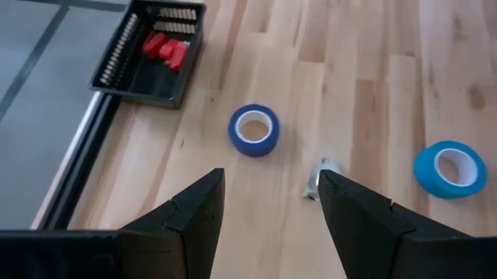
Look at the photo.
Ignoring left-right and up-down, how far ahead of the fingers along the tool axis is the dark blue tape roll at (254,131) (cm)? 21.6
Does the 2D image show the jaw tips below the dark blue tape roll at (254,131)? yes
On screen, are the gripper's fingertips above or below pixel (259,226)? above
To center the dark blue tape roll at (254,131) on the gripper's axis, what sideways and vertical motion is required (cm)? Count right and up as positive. -0.6, -4.2
